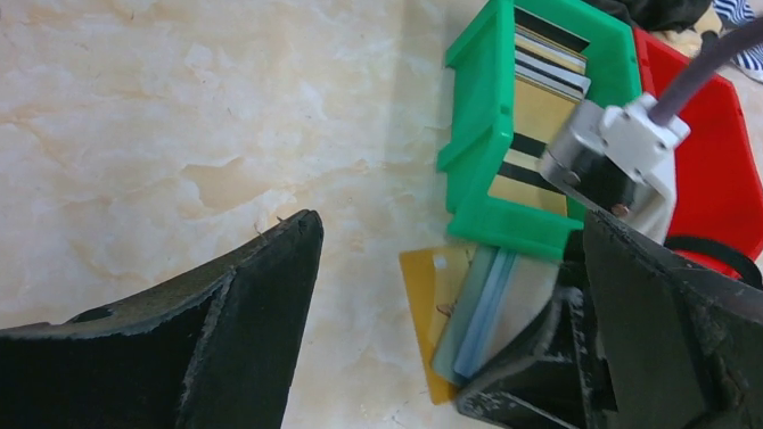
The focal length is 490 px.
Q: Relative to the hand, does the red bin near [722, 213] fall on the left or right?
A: right
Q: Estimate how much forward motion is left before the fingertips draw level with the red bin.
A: ~14.1 centimetres
